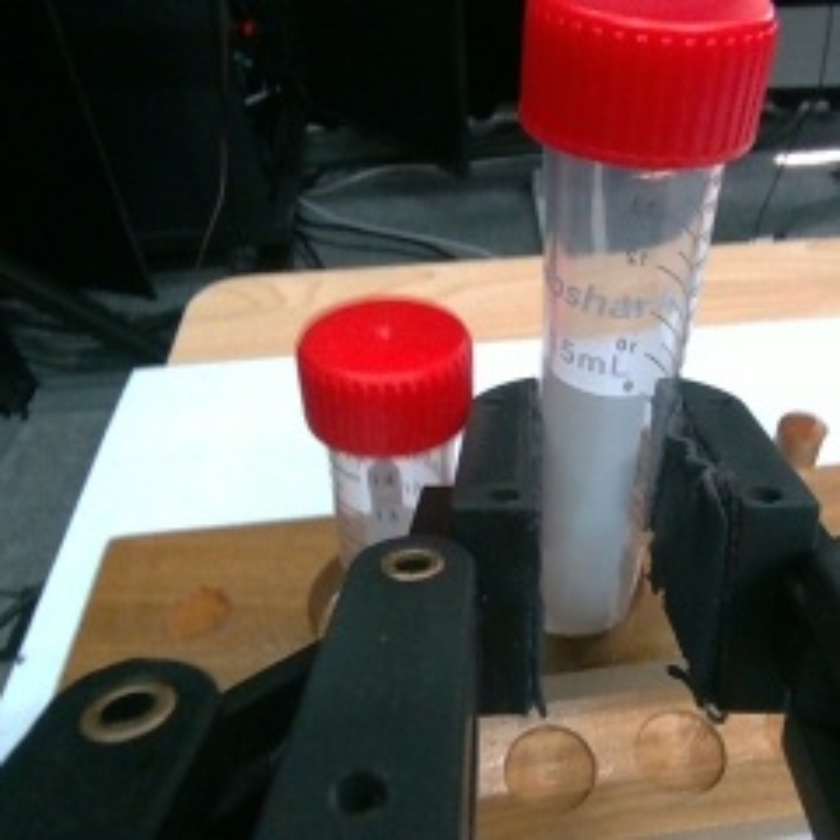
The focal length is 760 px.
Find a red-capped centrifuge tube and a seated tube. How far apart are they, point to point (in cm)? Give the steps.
Red-capped centrifuge tube: pixel (621, 334), depth: about 7.6 cm
Seated tube: pixel (386, 421), depth: about 7.9 cm
Gap in the image plane: about 2.5 cm
Depth gap = 7.9 - 7.6 = 0.3 cm
Total distance = sqrt(gap in the image plane^2 + depth gap^2) = sqrt(2.5^2 + 0.3^2) = 2.5 cm
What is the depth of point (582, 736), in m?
0.17
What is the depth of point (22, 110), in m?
1.01
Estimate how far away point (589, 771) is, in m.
0.17
